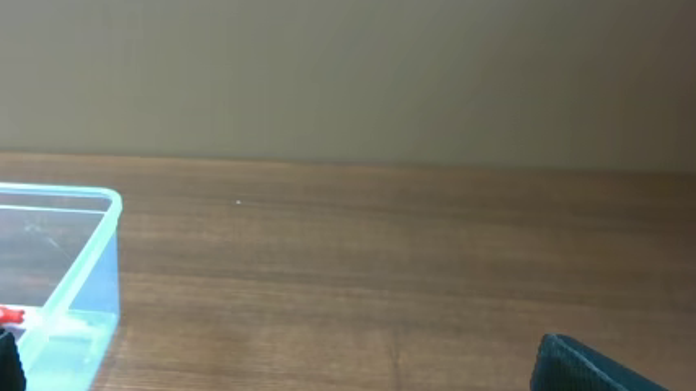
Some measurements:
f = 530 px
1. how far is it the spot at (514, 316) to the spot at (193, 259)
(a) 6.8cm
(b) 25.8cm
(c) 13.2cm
b
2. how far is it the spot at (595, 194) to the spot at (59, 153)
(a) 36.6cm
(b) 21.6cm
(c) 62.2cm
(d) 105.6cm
c
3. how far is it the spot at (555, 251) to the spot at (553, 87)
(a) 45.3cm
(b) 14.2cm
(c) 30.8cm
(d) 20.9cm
d
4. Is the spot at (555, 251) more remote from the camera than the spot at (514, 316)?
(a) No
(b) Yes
b
